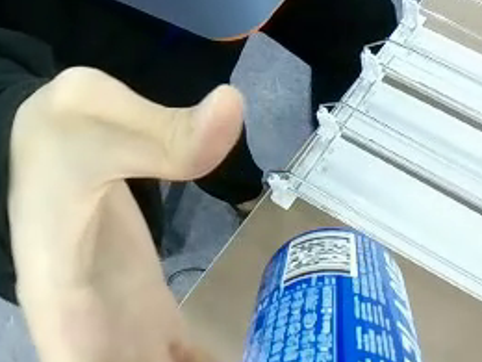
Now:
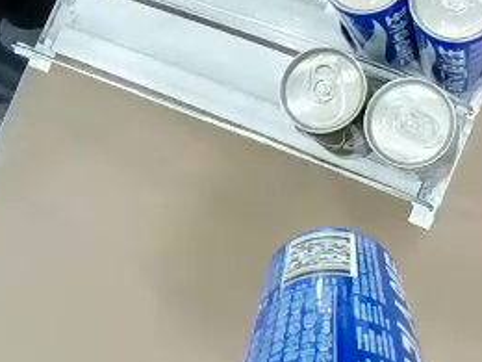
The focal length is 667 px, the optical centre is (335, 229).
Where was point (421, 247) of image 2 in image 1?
out of view
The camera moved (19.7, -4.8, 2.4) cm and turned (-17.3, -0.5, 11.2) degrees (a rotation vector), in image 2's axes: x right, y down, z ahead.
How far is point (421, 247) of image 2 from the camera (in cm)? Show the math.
In image 1: out of view, so can't triangulate
Depth ≈ 49.3 cm
